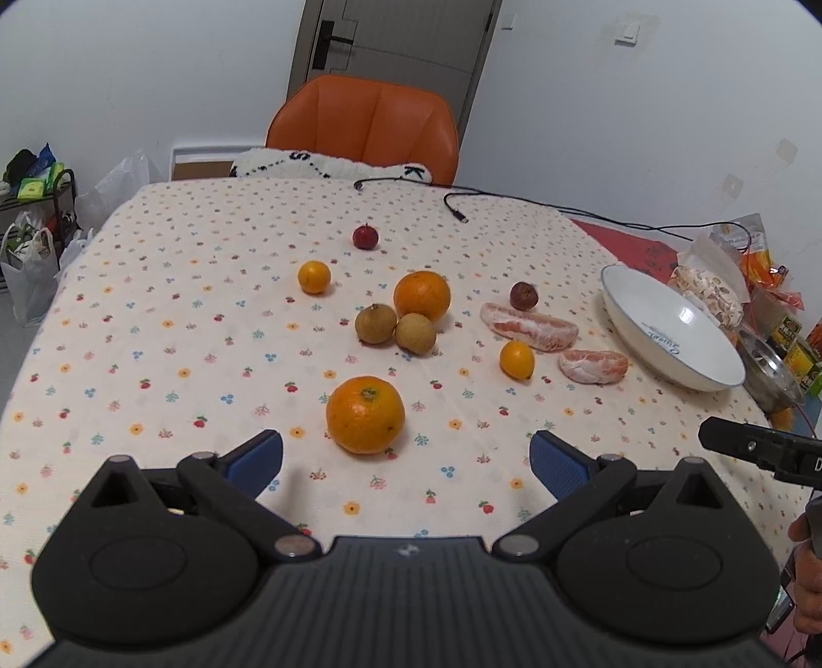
1. Any idea how wide the small orange at (363, 411) is in cm? Roughly is fine. Don't use digits.
four centimetres
2. What distance is there between the white plate at (663, 328) and the large orange at (424, 293) in cm? Roughly is fine. Don't use digits.
thirty-two centimetres
3. Before the grasp: does the small brownish-yellow fruit at (375, 323) fit within a 5 centimetres grip aperture? Return a boolean.
true
4. Need depth of the small orange at (363, 411) from the camera. (in cm) Roughly is fine. Don't use digits.
seventeen centimetres
